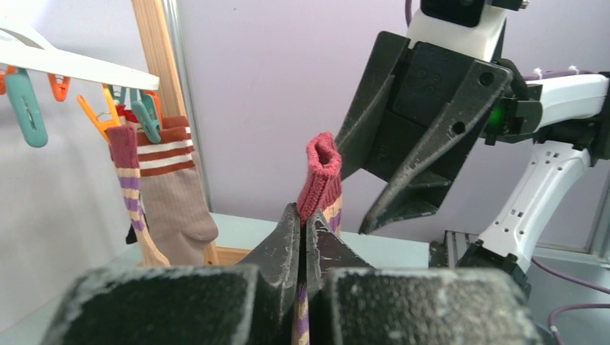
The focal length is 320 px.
Q: Which is farther out, pixel (x=60, y=131) or pixel (x=417, y=101)?
A: pixel (x=60, y=131)
Q: Which is farther out, pixel (x=422, y=129) or pixel (x=89, y=76)?
A: pixel (x=89, y=76)
Q: Which is farther out, pixel (x=310, y=137) or pixel (x=374, y=21)?
A: pixel (x=310, y=137)
Q: Pixel (x=75, y=145) from pixel (x=422, y=129), distance? No need to be exact.
A: around 711 millimetres
